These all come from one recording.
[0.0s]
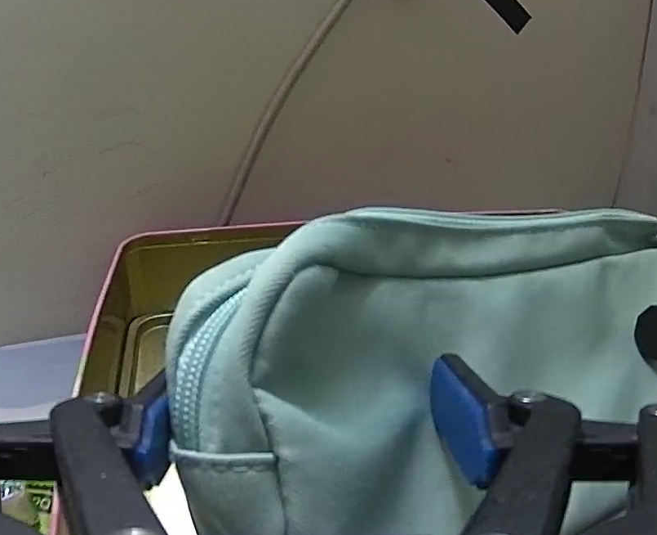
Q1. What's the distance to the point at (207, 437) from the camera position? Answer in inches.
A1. 4.7

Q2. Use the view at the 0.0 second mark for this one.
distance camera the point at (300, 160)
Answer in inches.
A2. 14.9

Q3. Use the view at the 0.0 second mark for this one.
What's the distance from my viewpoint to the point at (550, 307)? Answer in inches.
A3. 7.3

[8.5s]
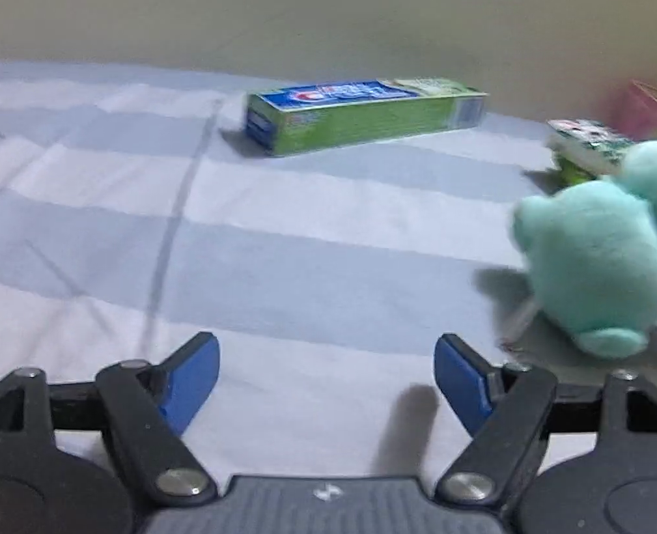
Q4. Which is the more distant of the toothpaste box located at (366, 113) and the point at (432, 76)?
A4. point at (432, 76)

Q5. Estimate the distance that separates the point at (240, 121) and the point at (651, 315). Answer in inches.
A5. 10.5

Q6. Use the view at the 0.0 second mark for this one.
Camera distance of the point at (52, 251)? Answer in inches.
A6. 13.3

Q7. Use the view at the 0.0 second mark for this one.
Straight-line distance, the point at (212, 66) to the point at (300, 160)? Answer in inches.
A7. 3.3

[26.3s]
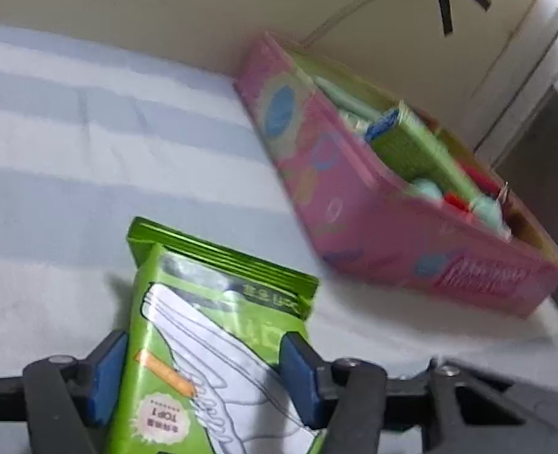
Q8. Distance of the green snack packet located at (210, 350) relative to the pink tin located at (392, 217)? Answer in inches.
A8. 6.4

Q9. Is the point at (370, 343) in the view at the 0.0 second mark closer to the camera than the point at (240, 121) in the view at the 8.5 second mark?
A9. yes

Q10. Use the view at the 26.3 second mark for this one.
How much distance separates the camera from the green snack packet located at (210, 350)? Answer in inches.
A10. 5.4

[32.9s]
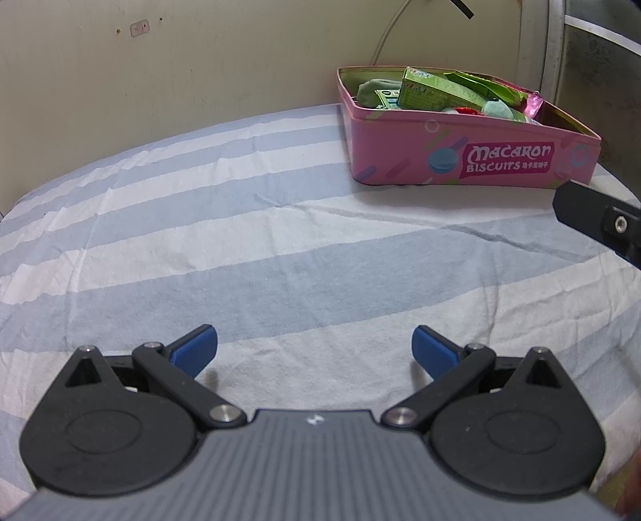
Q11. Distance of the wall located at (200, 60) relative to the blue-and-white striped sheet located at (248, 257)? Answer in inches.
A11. 15.0

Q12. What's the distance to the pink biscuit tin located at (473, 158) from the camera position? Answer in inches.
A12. 9.0

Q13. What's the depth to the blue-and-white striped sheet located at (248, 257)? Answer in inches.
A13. 8.1

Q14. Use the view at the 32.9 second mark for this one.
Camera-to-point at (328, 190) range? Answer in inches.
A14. 10.0

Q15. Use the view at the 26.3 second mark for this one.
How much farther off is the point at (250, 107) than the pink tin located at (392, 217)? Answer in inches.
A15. 6.5

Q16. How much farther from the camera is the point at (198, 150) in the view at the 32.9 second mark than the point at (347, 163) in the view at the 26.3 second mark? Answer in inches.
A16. 3.3

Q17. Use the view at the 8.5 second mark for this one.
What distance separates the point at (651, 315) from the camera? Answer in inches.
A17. 6.3

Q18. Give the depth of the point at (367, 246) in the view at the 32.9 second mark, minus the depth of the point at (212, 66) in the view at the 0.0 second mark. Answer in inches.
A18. -4.8

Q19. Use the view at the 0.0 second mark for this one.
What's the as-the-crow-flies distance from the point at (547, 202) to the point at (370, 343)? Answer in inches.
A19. 15.4

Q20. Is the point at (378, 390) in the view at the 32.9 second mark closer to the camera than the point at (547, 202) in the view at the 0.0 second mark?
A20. yes

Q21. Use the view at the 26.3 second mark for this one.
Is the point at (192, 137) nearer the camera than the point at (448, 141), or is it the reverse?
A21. point at (192, 137)

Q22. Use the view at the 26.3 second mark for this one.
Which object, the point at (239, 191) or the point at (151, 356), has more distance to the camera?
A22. point at (239, 191)

